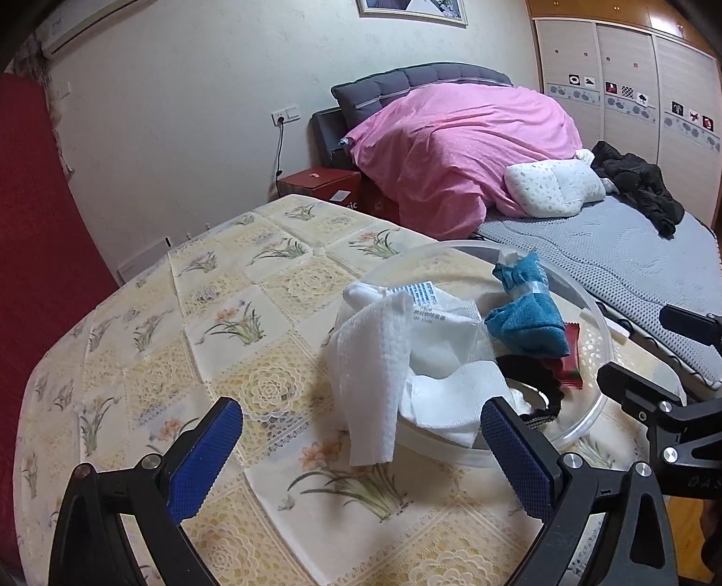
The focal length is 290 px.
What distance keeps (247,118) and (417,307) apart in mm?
1740

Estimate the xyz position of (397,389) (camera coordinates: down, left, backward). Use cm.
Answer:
(4.6, -1.8, -13.4)

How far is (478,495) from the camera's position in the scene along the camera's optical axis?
0.133 meters

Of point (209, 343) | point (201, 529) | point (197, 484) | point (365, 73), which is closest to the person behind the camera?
point (197, 484)

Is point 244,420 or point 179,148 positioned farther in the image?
point 179,148

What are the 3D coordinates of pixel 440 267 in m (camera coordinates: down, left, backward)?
(-0.029, -0.087, -0.311)

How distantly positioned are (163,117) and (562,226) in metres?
2.015

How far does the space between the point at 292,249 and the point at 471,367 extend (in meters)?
0.303

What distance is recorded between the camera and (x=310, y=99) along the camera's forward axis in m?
1.513

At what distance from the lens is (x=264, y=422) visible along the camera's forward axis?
0.197 meters

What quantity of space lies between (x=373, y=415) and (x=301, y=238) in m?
0.330

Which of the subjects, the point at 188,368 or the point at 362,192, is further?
the point at 362,192

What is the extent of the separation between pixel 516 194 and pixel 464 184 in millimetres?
229

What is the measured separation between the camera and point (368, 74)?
156.9 centimetres

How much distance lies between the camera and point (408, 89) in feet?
4.962

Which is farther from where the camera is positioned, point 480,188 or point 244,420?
point 480,188

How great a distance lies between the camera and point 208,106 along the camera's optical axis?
1243 millimetres

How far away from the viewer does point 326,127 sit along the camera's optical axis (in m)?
1.555

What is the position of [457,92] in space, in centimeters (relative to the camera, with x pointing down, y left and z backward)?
(-105.2, -48.8, -119.2)

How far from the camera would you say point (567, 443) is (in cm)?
13.9

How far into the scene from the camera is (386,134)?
1170mm

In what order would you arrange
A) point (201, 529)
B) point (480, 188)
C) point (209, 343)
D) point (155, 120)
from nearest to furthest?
point (201, 529) < point (209, 343) < point (480, 188) < point (155, 120)

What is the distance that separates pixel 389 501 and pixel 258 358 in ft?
0.549
